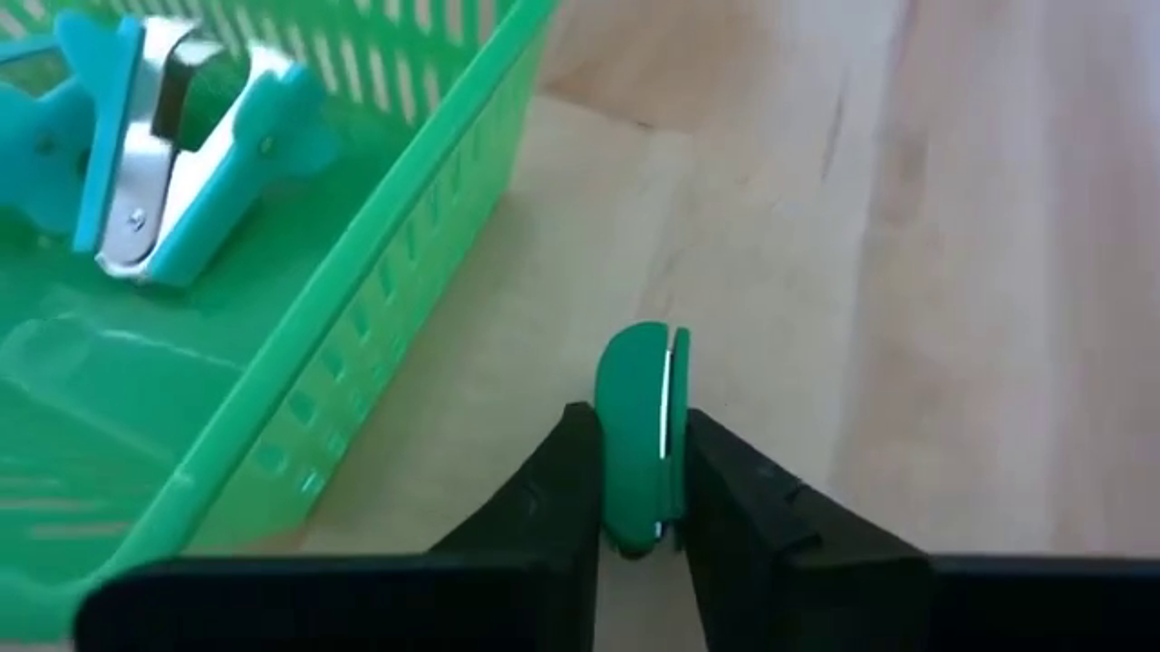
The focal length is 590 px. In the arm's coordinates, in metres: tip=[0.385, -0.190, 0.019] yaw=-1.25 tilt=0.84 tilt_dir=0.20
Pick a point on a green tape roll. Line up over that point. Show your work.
Green tape roll: at (635, 408)
Spot straight below the gripper: (639, 433)
Gap right in the picture ≈ -0.003 m
Gap up in the picture ≈ 0.001 m
Picture right, in the arm's axes = (cos(yaw), sin(yaw)) = (cos(-1.25), sin(-1.25)) = (0.315, -0.949)
Picture up, in the arm's axes = (-sin(yaw), cos(yaw)) = (0.949, 0.315)
Move = gap right * picture right + gap up * picture up = -0.003 * (0.315, -0.949) + 0.001 * (0.949, 0.315) = (0.000, 0.003) m
Goal = tip + move = (0.385, -0.190) + (0.000, 0.003) = (0.385, -0.187) m
Distance to move = sqrt(0.000^2 + 0.003^2) = 0.003 m
Lined up before moving (within 0.02 m)? 0.003 < 0.02, so yes
